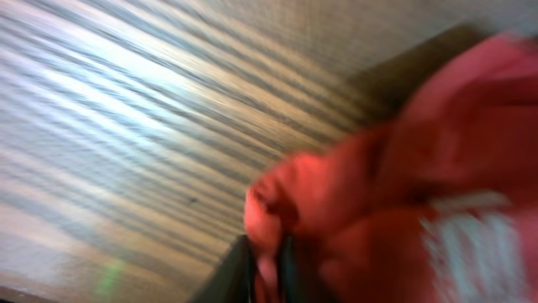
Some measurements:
### Do we move right or left to line up with the red cloth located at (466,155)?
right

### Along the line the hand is pointing, how far ahead of the fingertips does the red cloth lie? [mm] Leave out the unit.
12

### in the cam frame, jaws up or down toward the red cloth
up

